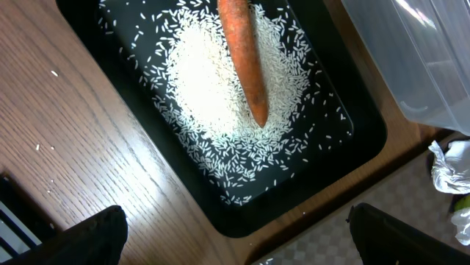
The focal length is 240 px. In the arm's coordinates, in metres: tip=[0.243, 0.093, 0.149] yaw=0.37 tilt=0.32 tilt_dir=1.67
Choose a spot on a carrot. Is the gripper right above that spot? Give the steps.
Carrot: at (236, 28)
Where the gripper would land: (222, 143)
Offset right in the picture ≈ 0.011 m
Offset up in the picture ≈ 0.107 m
Picture right, in the arm's axes = (cos(yaw), sin(yaw)) = (cos(0.37), sin(0.37)) = (0.932, 0.362)
Picture up, in the arm's axes = (-sin(yaw), cos(yaw)) = (-0.362, 0.932)
Move = offset right · picture right + offset up · picture up = 0.011 · (0.932, 0.362) + 0.107 · (-0.362, 0.932) = (-0.028, 0.104) m
Goal = tip + move = (0.243, 0.093) + (-0.028, 0.104) = (0.215, 0.197) m
Distance to move = √((-0.028)² + 0.104²) = 0.108 m
Lined up (within 0.02 m)? 0.108 ≥ 0.02, so no
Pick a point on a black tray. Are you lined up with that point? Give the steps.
Black tray: at (236, 220)
Where the gripper would land: (222, 143)
Offset right in the picture ≈ 0.014 m
Offset up in the picture ≈ -0.080 m
Picture right, in the arm's axes = (cos(yaw), sin(yaw)) = (cos(0.37), sin(0.37)) = (0.932, 0.362)
Picture up, in the arm's axes = (-sin(yaw), cos(yaw)) = (-0.362, 0.932)
Move = offset right · picture right + offset up · picture up = 0.014 · (0.932, 0.362) + (-0.080) · (-0.362, 0.932) = (0.042, -0.069) m
Goal = tip + move = (0.243, 0.093) + (0.042, -0.069) = (0.285, 0.024) m
Distance to move = √(0.042² + (-0.069)²) = 0.081 m
Lined up (within 0.02 m)? 0.081 ≥ 0.02, so no
